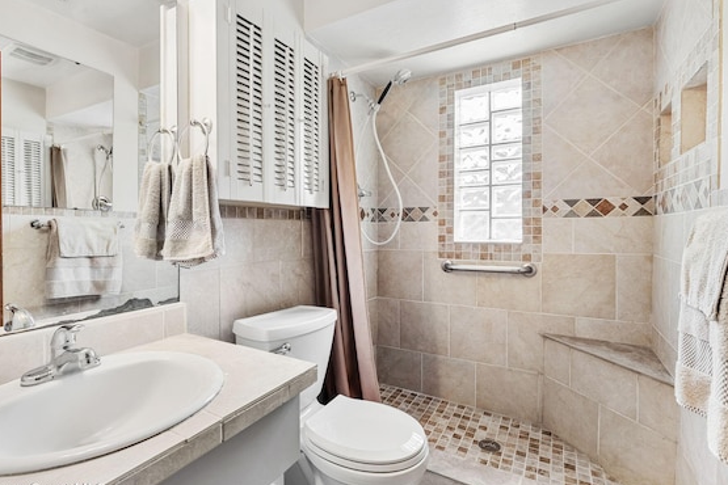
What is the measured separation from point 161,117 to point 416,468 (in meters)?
1.44

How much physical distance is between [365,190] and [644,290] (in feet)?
5.05

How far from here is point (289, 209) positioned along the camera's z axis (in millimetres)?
1779

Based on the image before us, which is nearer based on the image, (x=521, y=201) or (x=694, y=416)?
(x=694, y=416)

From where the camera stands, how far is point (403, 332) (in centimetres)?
240

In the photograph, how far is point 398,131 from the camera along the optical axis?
7.81ft

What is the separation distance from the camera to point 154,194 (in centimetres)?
112

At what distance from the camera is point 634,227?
1850 mm

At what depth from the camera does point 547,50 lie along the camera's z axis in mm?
1990

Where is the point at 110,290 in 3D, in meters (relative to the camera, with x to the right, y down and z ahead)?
(-0.77, 0.14, 1.07)

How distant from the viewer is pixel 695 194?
1286 millimetres

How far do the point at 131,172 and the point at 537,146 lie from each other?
1.94 meters

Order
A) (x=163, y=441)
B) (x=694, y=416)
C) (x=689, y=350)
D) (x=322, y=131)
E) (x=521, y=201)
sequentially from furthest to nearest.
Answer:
(x=521, y=201) → (x=322, y=131) → (x=694, y=416) → (x=689, y=350) → (x=163, y=441)

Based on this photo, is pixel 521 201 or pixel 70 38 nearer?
pixel 70 38

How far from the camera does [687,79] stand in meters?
1.37

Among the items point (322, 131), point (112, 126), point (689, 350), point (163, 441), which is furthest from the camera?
point (322, 131)

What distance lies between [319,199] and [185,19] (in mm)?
863

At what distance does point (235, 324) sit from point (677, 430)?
1740mm

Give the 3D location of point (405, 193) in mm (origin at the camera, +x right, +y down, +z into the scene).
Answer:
(267, -323, 2378)

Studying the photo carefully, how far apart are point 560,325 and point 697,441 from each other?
30.2 inches

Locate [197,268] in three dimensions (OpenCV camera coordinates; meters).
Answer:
(-0.63, 0.09, 1.34)

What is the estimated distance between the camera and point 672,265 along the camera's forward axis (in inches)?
58.7

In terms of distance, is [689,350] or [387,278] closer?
[689,350]
